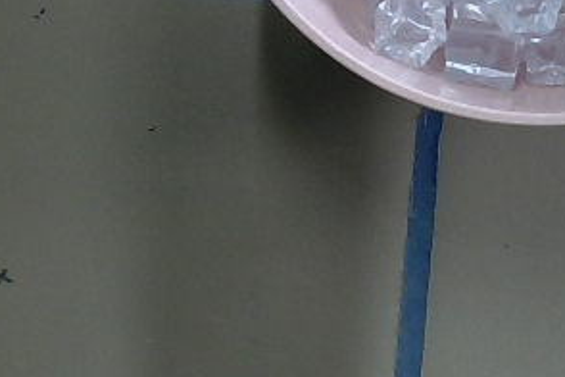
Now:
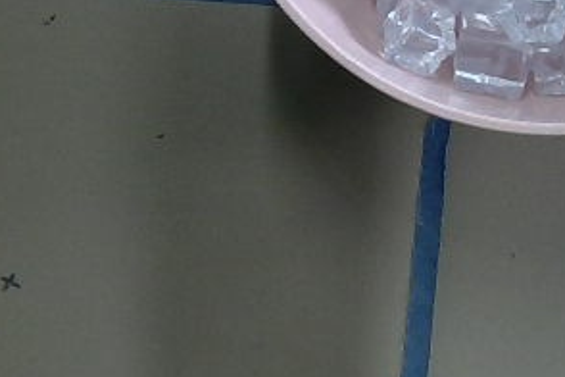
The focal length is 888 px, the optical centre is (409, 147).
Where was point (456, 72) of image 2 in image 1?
[447, 62]
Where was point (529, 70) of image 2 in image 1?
[521, 60]
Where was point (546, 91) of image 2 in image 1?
[539, 81]
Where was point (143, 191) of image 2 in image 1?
[134, 185]
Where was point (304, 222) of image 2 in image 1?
[297, 215]
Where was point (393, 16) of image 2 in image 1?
[383, 7]
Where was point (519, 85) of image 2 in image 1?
[511, 76]
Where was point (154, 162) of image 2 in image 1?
[146, 156]
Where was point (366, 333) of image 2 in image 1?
[359, 326]
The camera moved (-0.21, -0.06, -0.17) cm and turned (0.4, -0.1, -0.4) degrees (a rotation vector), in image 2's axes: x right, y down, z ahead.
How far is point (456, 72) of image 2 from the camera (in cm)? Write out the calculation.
Same point in image 1: (447, 62)
Lens distortion: small
With the camera's turn undone = (447, 62) rotated by (-0.4, 0.1, 0.4) degrees = (449, 69)
Shift in x = 449 − 456 = -7 px, too small to triangulate
Depth ≈ 29.0 cm
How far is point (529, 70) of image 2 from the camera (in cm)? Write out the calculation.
Same point in image 1: (521, 60)
Lens distortion: small
With the camera's turn undone = (521, 60) rotated by (-0.4, 0.1, 0.4) degrees = (523, 67)
Shift in x = 523 − 529 = -6 px, too small to triangulate
Depth ≈ 29.3 cm
